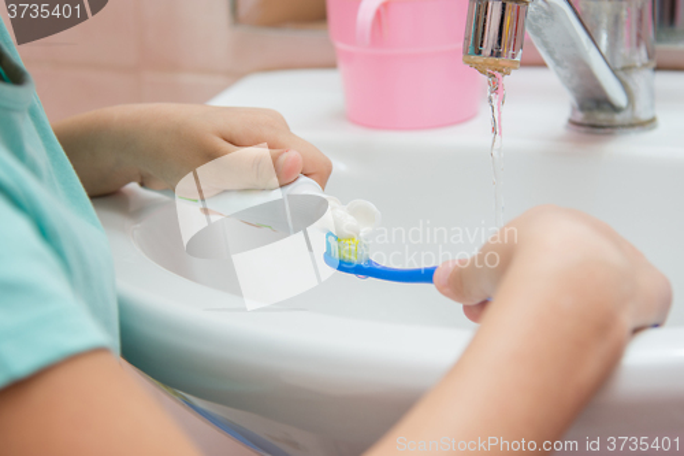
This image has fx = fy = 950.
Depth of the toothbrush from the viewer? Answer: Approximately 48.6 cm
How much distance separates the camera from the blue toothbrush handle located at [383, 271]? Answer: Approximately 48.0 cm
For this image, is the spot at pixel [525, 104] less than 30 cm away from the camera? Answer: No
